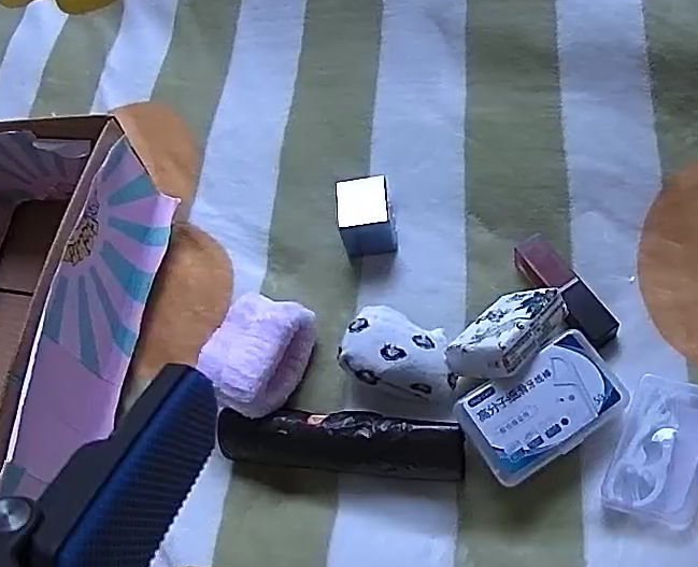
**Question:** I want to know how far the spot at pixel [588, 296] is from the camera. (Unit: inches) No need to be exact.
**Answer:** Roughly 14 in from the viewpoint.

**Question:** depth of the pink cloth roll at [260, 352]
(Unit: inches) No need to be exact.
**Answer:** 15 in.

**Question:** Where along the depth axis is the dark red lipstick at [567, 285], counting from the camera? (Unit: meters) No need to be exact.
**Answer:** Looks like 0.37 m.

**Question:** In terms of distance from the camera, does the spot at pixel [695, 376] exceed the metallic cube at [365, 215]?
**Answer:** No

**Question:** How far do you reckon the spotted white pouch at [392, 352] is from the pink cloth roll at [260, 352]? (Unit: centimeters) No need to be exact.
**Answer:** About 7 cm apart.

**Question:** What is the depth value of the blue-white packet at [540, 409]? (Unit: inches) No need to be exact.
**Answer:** 13 in.

